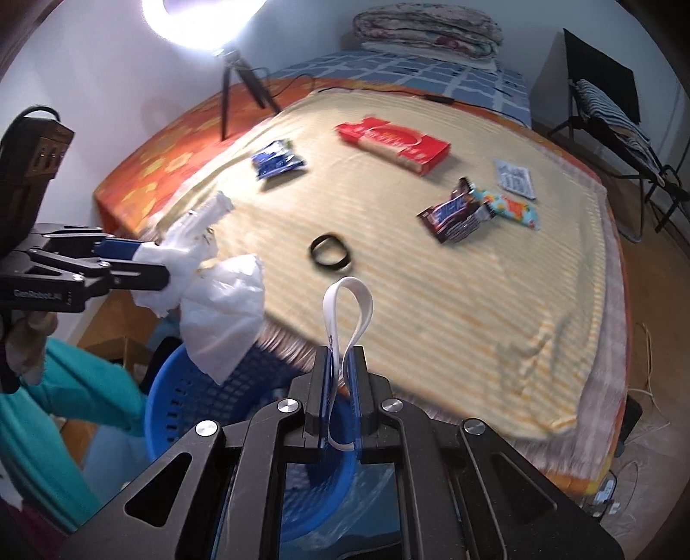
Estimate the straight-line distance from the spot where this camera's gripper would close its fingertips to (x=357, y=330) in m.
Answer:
0.018

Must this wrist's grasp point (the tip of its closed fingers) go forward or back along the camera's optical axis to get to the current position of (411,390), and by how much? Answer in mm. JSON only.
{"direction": "forward", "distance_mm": 51}

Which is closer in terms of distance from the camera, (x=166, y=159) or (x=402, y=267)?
(x=402, y=267)

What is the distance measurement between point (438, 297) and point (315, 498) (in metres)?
0.275

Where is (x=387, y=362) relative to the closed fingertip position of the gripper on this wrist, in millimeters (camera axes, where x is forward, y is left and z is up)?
(63, -35, -21)

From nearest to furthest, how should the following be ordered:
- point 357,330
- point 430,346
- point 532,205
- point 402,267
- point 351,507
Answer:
point 357,330, point 430,346, point 402,267, point 532,205, point 351,507

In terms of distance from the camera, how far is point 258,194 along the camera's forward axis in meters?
0.299

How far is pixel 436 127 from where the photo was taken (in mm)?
355

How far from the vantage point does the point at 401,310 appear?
21.3cm

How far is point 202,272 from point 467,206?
250 millimetres

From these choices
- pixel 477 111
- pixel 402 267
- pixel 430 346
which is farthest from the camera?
pixel 477 111

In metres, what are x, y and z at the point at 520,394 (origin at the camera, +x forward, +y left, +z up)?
(0.167, -0.148, -0.089)

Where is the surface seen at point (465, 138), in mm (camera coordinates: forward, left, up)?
(337, -198, 232)

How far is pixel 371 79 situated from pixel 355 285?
78.6 centimetres

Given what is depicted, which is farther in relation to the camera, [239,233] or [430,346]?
[239,233]

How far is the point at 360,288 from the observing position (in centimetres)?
14.3

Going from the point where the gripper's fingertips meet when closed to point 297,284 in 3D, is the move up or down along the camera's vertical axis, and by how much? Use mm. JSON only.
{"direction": "up", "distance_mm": 38}

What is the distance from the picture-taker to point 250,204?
11.45 inches

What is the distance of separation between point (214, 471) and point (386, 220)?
0.821ft

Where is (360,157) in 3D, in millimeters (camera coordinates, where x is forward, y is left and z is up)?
(319, -28, 168)

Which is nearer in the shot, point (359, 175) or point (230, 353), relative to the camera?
point (230, 353)

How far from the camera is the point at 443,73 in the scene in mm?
675

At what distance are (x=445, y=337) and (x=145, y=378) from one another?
1.934 feet

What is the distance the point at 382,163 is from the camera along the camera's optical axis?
30.9cm

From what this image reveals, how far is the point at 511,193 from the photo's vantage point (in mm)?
272

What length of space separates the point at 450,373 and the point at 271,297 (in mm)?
162

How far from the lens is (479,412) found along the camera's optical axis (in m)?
0.165
